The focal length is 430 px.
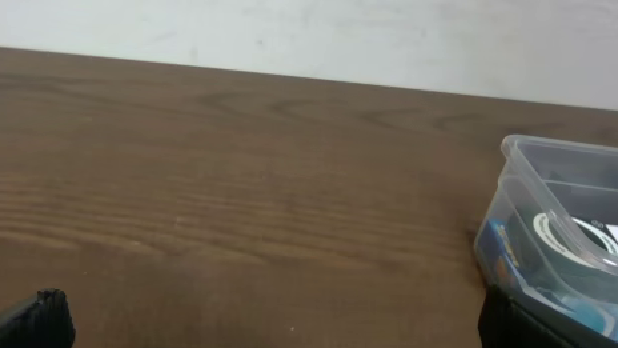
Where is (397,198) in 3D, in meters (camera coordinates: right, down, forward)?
(0.081, 0.022, 0.417)

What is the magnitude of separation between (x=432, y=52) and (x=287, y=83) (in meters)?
0.204

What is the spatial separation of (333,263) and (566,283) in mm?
149

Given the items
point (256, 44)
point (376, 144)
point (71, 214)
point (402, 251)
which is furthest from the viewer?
point (256, 44)

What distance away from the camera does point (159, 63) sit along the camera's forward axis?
0.564 metres

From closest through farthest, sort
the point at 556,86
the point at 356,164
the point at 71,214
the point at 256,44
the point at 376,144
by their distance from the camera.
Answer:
1. the point at 71,214
2. the point at 356,164
3. the point at 376,144
4. the point at 256,44
5. the point at 556,86

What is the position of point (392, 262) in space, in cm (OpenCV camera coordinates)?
(6.3, 6.8, 34.8)

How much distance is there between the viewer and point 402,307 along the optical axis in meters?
0.314

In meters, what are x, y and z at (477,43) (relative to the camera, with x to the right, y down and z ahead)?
(0.226, -0.178, 0.603)

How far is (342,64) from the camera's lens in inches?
23.62

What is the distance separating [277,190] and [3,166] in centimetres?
24.1

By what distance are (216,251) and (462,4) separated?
0.459 metres

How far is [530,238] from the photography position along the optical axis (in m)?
0.312

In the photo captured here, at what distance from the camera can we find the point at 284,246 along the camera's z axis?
33.8 centimetres

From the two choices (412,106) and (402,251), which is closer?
(402,251)

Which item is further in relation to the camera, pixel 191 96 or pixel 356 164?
pixel 191 96

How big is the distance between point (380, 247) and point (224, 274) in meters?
0.129

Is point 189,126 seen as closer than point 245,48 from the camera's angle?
Yes

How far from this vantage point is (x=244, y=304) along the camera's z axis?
0.289 meters

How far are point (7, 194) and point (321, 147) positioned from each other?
29.5 cm

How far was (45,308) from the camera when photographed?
82mm

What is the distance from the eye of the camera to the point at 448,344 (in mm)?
296

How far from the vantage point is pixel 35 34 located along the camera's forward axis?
52.8cm
